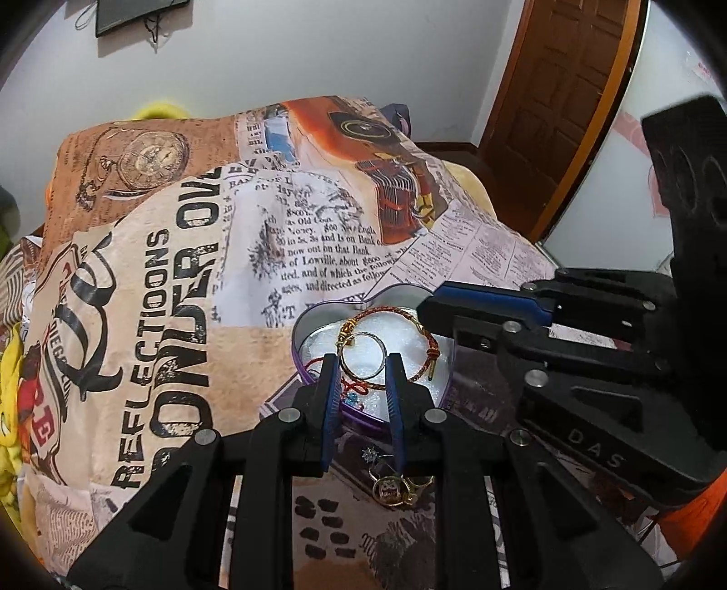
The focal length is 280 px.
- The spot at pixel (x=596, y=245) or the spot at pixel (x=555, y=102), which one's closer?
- the spot at pixel (x=596, y=245)
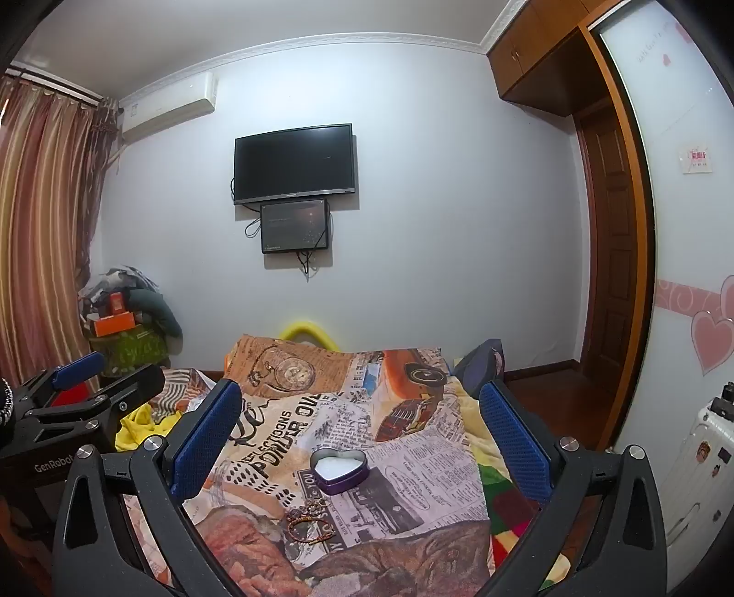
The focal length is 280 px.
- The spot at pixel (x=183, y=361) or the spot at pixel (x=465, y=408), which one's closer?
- the spot at pixel (x=465, y=408)
